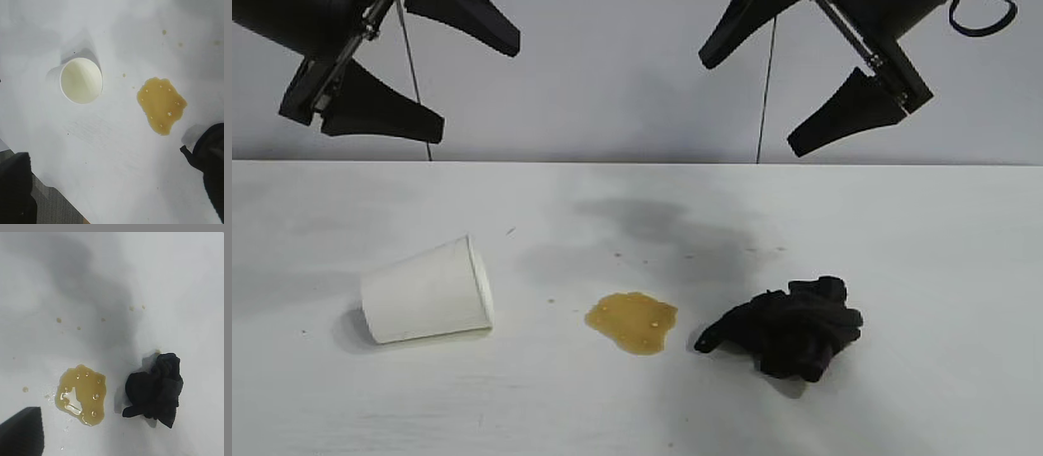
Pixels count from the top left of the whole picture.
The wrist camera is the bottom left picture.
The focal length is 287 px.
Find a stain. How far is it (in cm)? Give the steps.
Position in the image: (90, 390)
Opposite edges: (73, 415), (94, 372)
Span in the image = √((94 − 73)² + (415 − 372)²) = 48 px
Physical span ≈ 5.5 cm
Depth = focal length × physical span ÷ span in the image = 287 × 5.5 ÷ 48 = 32.9 cm
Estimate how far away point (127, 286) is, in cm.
39.0
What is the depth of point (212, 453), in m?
0.500
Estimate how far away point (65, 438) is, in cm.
29.5
